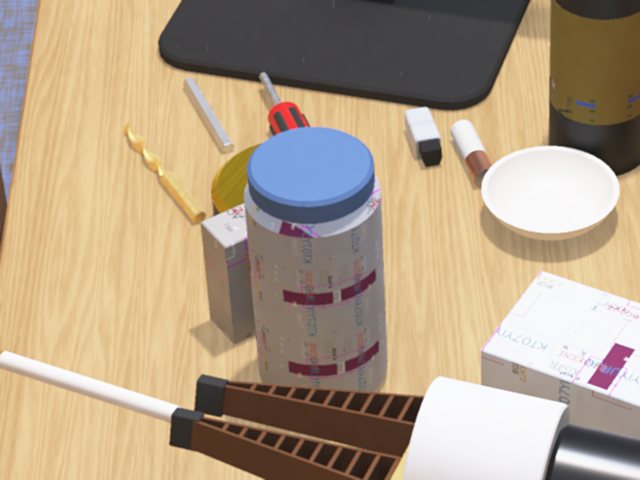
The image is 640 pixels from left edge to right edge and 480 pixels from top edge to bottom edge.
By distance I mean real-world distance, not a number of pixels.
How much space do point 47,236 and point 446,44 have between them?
29.2 centimetres

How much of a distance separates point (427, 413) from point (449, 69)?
1.449 feet

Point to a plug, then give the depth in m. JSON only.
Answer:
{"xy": [423, 136], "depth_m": 1.473}

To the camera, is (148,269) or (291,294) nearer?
(291,294)

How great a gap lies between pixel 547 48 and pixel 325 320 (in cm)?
36.4

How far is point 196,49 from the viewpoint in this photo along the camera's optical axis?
1563 mm

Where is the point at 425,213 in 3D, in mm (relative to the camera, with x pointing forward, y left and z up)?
(1442, -62, 16)

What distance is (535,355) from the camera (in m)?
1.252

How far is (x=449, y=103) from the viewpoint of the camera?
1511 mm

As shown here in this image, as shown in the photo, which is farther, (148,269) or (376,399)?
(148,269)

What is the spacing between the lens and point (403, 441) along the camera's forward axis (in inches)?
46.65

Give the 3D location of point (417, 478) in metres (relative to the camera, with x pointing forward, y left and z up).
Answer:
(1.125, -0.045, -0.110)

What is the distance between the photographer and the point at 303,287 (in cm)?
125.6

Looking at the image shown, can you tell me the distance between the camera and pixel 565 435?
1136mm

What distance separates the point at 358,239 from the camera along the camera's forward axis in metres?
1.246

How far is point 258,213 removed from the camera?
124.6 centimetres

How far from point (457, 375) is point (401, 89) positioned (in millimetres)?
250

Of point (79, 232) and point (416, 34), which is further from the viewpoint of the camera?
point (416, 34)
